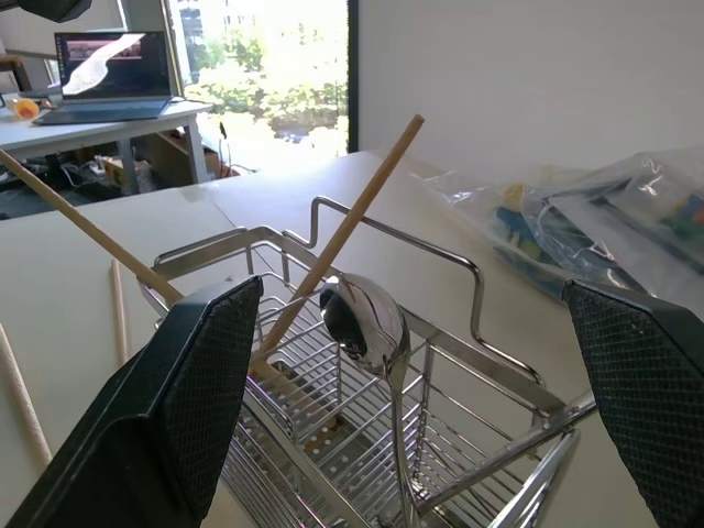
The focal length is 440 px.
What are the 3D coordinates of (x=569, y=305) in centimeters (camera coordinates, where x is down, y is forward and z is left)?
(0.9, 9.9, -5.1)

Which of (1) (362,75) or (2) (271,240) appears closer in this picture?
(2) (271,240)

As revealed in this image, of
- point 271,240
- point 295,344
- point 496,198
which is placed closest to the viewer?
point 271,240

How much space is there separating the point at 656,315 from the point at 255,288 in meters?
0.077

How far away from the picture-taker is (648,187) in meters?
0.449

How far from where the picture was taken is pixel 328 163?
811 millimetres

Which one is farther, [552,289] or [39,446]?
[552,289]

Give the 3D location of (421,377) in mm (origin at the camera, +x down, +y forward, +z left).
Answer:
(58, 222, -39)

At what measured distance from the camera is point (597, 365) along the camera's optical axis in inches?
3.44

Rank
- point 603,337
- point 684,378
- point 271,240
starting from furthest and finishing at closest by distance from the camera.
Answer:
1. point 271,240
2. point 603,337
3. point 684,378

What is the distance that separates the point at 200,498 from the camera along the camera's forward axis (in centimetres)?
6.8

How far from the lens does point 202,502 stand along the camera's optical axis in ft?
0.223

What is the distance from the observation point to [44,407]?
0.332 m

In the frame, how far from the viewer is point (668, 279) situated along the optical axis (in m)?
0.367

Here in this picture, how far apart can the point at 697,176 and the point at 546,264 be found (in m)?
0.202

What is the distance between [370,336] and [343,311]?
0.015 meters

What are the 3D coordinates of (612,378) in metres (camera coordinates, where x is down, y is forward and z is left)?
(0.022, 0.082, -0.051)

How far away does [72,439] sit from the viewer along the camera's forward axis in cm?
5.5

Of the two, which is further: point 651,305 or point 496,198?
point 496,198

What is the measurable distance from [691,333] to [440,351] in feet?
0.437

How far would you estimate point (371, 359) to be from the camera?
0.609 feet

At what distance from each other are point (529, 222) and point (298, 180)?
1.367ft
